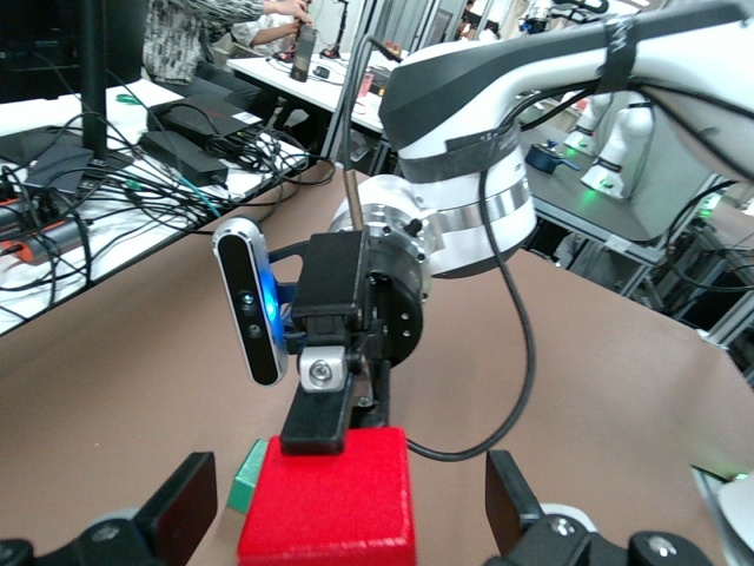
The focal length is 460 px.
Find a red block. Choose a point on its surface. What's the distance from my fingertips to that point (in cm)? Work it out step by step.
Where the fingertips would meet: pixel (352, 460), depth ~ 16.4 cm
Red block: pixel (329, 494), depth ~ 15.8 cm
Ahead = object depth - fingertip depth = 15.8 - 16.4 = -0.6 cm
Right of the fingertips ~ -0.8 cm
Down from the fingertips ~ 1.0 cm
Straight-line distance = sqrt(ahead**2 + right**2 + down**2) = sqrt((-0.6)**2 + (-0.8)**2 + 1.0**2) = 1.4 cm
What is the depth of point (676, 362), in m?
1.10
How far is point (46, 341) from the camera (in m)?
0.54
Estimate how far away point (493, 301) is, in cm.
102.1
